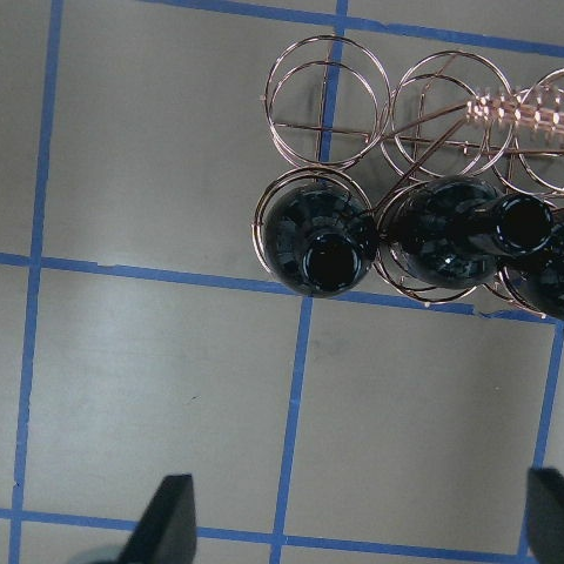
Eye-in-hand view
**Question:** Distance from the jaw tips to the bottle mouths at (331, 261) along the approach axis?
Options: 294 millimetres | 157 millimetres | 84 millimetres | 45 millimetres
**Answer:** 84 millimetres

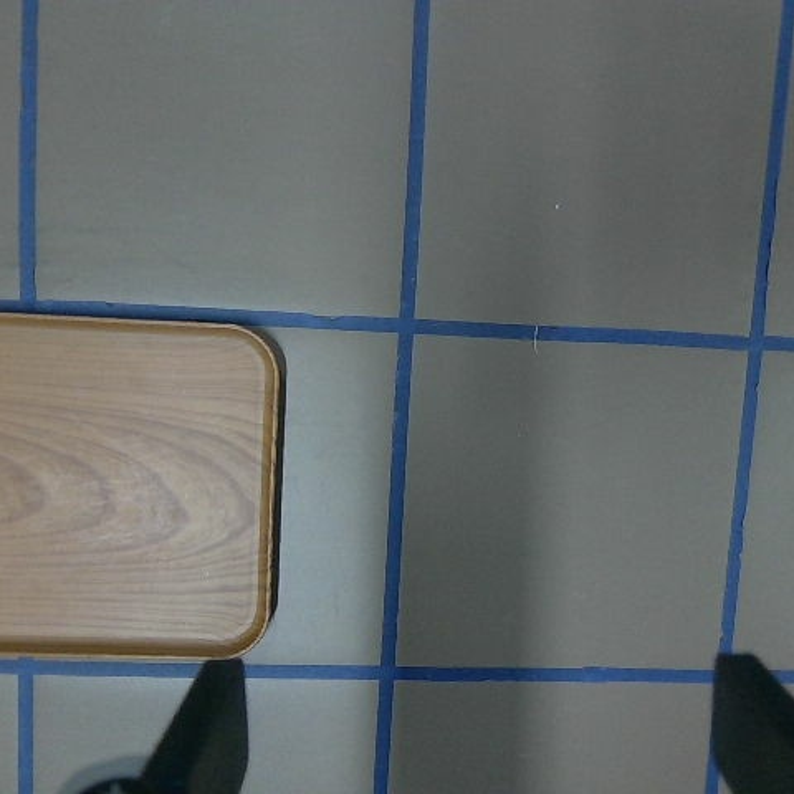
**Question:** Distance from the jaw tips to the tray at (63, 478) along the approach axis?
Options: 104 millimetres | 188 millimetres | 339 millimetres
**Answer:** 339 millimetres

